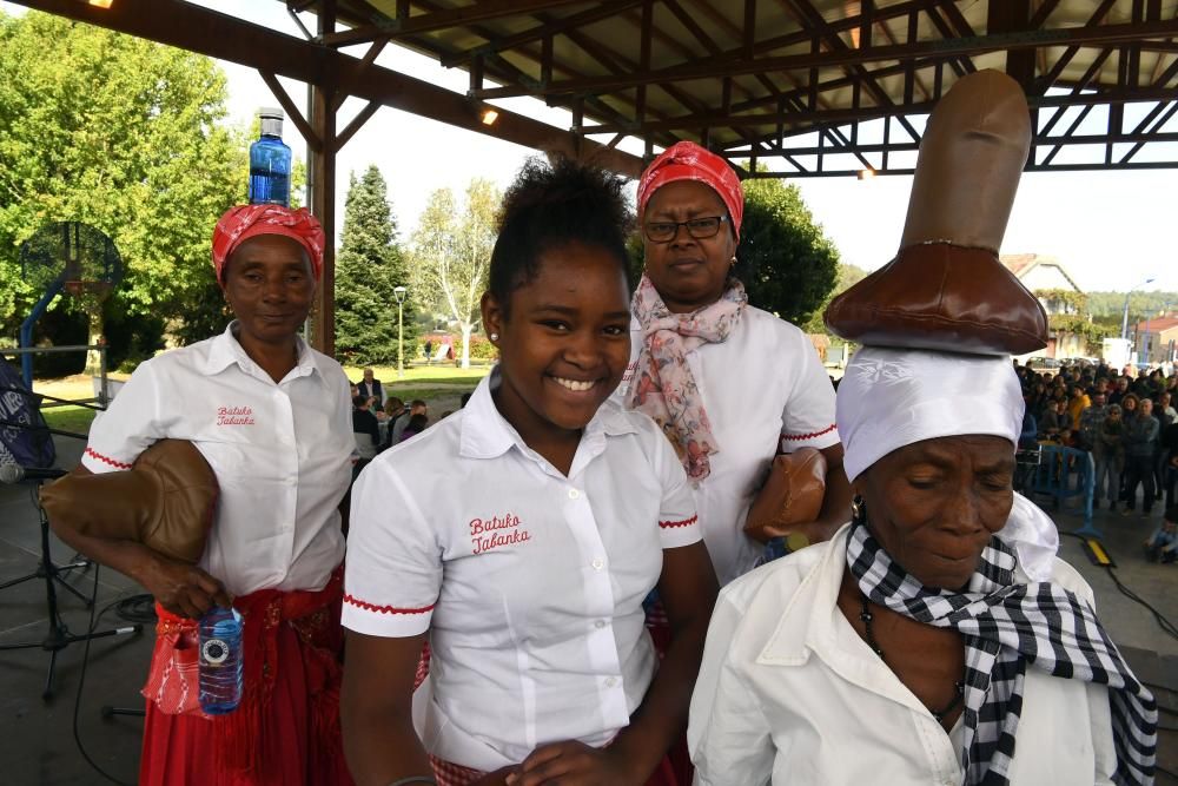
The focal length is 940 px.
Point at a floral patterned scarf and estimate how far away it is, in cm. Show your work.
Location: (674, 372)
Opposite edges: (648, 278), (693, 483)
Span in the image = sqrt((693 - 648)**2 + (483 - 278)**2) = 210 px
Physical span ~ 31.8 cm
Depth = focal length * physical span / span in the image = 940 * 31.8 / 210 = 142.3 cm
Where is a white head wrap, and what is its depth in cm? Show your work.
Location: (940, 410)
Opposite edges: (855, 354), (1058, 535)
Span in the image = sqrt((1058 - 855)**2 + (535 - 354)**2) = 272 px
Physical span ~ 27.6 cm
Depth = focal length * physical span / span in the image = 940 * 27.6 / 272 = 95.4 cm
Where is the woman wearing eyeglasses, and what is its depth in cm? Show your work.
Location: (721, 357)
Opposite edges: (664, 152), (756, 562)
Span in the image = sqrt((756 - 664)**2 + (562 - 152)**2) = 420 px
Physical span ~ 63.5 cm
Depth = focal length * physical span / span in the image = 940 * 63.5 / 420 = 142.1 cm
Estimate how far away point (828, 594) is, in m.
1.044
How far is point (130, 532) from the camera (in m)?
1.364
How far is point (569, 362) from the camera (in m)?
1.050
